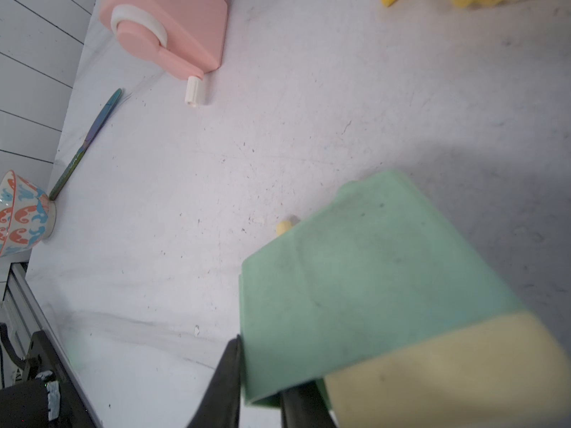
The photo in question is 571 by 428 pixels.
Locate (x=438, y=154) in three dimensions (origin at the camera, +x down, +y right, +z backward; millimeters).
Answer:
(-25, 69, -117)

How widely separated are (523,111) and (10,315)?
0.664m

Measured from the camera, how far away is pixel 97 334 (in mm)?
238

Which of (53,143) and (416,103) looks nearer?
(416,103)

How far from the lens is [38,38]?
1.201 ft

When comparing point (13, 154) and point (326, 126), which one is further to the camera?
point (13, 154)

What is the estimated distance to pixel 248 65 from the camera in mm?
180

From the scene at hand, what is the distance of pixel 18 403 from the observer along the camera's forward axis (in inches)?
8.46

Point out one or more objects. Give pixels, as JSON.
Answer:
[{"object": "mint-green pencil sharpener", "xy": [374, 277]}]

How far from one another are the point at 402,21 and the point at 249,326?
0.158 metres

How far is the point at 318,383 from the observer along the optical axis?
0.070 metres

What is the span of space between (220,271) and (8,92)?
0.498 meters

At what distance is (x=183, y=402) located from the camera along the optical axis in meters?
0.171

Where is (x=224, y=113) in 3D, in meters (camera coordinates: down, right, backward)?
(-0.073, -0.049, -0.185)

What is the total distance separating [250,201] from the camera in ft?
0.536

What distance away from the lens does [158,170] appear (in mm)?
220

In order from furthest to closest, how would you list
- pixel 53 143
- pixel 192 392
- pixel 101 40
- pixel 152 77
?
pixel 53 143
pixel 101 40
pixel 152 77
pixel 192 392
